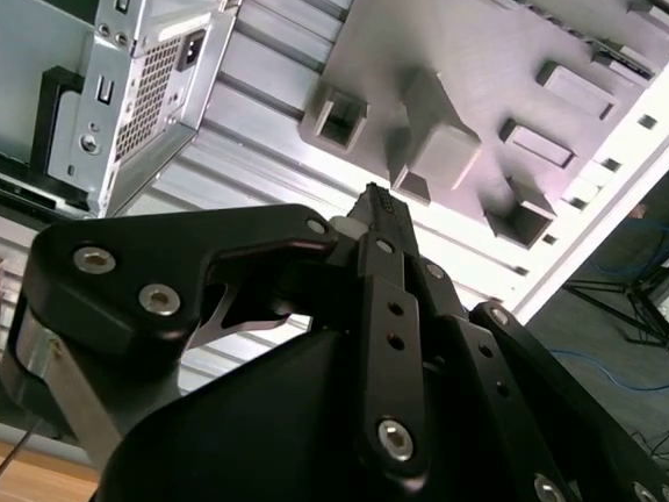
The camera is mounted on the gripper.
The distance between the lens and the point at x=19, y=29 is 0.189 m.
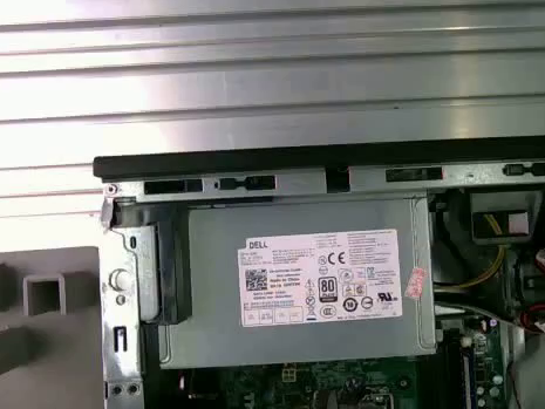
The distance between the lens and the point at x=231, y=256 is 0.224 m.
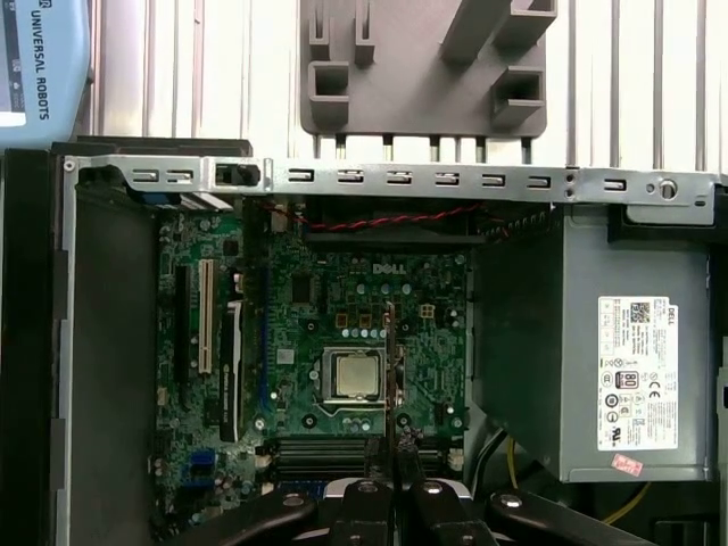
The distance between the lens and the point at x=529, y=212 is 0.264 m.
